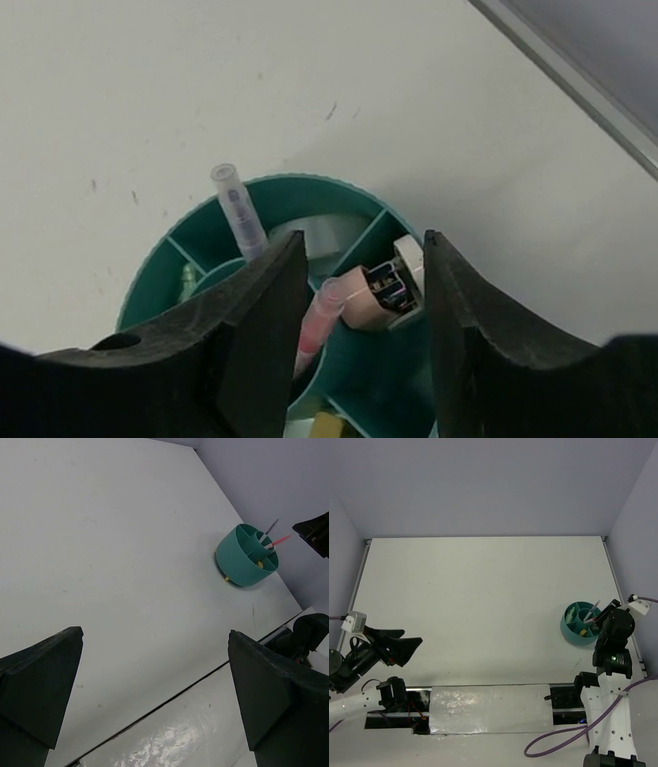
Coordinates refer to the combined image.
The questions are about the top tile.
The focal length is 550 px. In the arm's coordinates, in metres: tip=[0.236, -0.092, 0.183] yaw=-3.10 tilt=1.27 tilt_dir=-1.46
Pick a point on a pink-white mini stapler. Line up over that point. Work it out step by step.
Pink-white mini stapler: pixel (389, 290)
Going straight down, the gripper lands at: (412, 291)
Error right in the image ≈ -0.009 m
Error up in the image ≈ 0.000 m
Image right, in the arm's axes = (cos(yaw), sin(yaw)) = (cos(-3.10), sin(-3.10)) = (-0.999, -0.042)
Image up, in the arm's axes = (-sin(yaw), cos(yaw)) = (0.042, -0.999)
Move = error right × image right + error up × image up = -0.009 × (-0.999, -0.042) + 0.000 × (0.042, -0.999) = (0.009, 0.000) m
New position = tip + move = (0.236, -0.092) + (0.009, 0.000) = (0.245, -0.092) m
Distance to move = √(0.009² + 0.000²) = 0.009 m
Already lined up (within 0.02 m)? 0.009 < 0.02, so yes
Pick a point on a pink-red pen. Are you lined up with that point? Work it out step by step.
Pink-red pen: pixel (319, 321)
Going straight down, the gripper lands at: (412, 291)
Error right in the image ≈ -0.031 m
Error up in the image ≈ -0.014 m
Image right, in the arm's axes = (cos(yaw), sin(yaw)) = (cos(-3.10), sin(-3.10)) = (-0.999, -0.042)
Image up, in the arm's axes = (-sin(yaw), cos(yaw)) = (0.042, -0.999)
Move = error right × image right + error up × image up = -0.031 × (-0.999, -0.042) + (-0.014) × (0.042, -0.999) = (0.030, 0.015) m
New position = tip + move = (0.236, -0.092) + (0.030, 0.015) = (0.266, -0.077) m
Distance to move = √(0.030² + 0.015²) = 0.034 m
Lined up (within 0.02 m)? 0.034 ≥ 0.02, so no
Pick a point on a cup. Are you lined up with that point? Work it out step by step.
Cup: pixel (147, 280)
Going straight down, the gripper lands at: (412, 291)
Error right in the image ≈ -0.122 m
Error up in the image ≈ 0.009 m
Image right, in the arm's axes = (cos(yaw), sin(yaw)) = (cos(-3.10), sin(-3.10)) = (-0.999, -0.042)
Image up, in the arm's axes = (-sin(yaw), cos(yaw)) = (0.042, -0.999)
Move = error right × image right + error up × image up = -0.122 × (-0.999, -0.042) + 0.009 × (0.042, -0.999) = (0.122, -0.004) m
New position = tip + move = (0.236, -0.092) + (0.122, -0.004) = (0.358, -0.096) m
Distance to move = √(0.122² + (-0.004)²) = 0.122 m
Lined up (within 0.02 m)? 0.122 ≥ 0.02, so no
